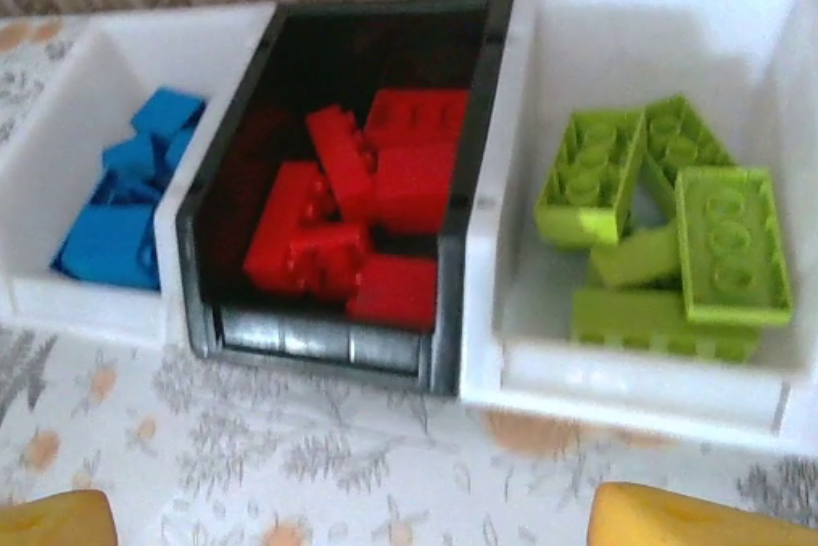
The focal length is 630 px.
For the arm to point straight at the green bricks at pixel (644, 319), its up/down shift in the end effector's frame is 4.1 cm down.
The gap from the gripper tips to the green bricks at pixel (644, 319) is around 18.0 cm.
